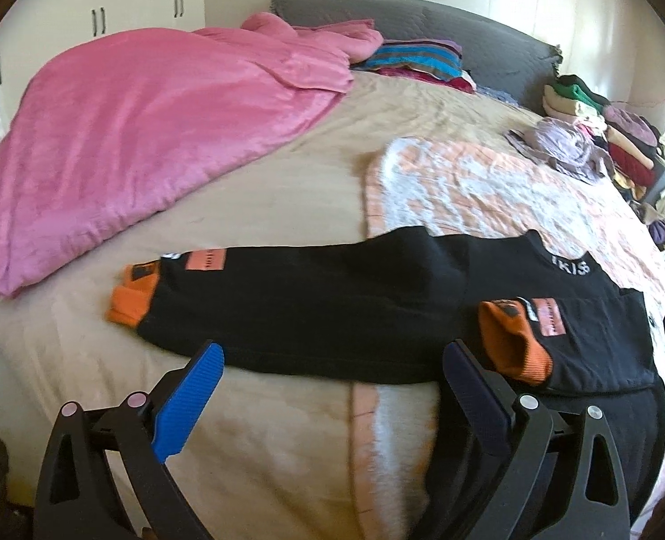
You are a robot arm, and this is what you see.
> Can you measure the beige sheet near (287, 181) to the orange cuff near (129, 304)?
A: 132 millimeters
B: 192 millimeters
C: 402 millimeters
D: 278 millimeters
D
> Can you measure pixel (135, 147) to the pink duvet near (144, 132)?
A: 24 millimeters
B: 12 millimeters
A
> Can you measure pixel (369, 488) to the peach-and-white cartoon blanket near (488, 190)?
A: 93 millimeters
B: 159 millimeters
C: 460 millimeters
D: 270 millimeters
C
> Can you measure pixel (451, 58) to pixel (111, 315)?
A: 928 millimeters
B: 1852 millimeters
B
